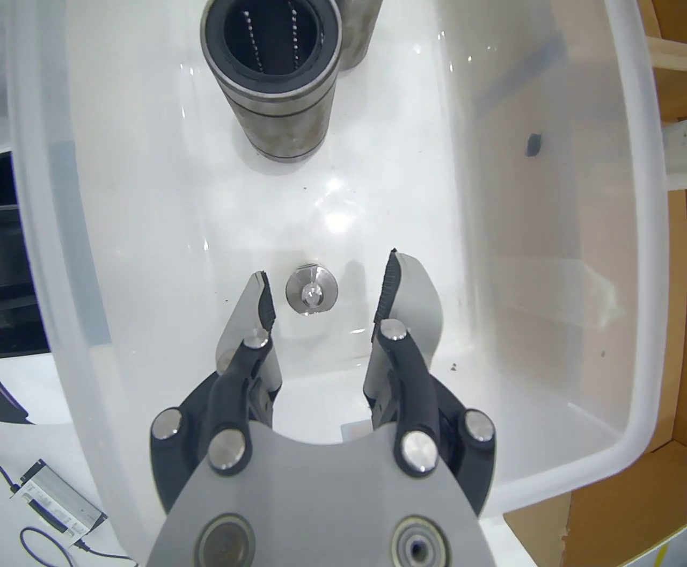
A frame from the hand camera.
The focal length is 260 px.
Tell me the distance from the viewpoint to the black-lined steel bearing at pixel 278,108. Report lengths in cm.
9.6 cm.
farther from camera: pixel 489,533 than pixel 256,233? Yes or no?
Yes.
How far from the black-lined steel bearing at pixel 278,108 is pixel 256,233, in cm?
8.1 cm.
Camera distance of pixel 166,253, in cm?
15.8 cm.
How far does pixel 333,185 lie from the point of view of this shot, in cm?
16.3 cm.
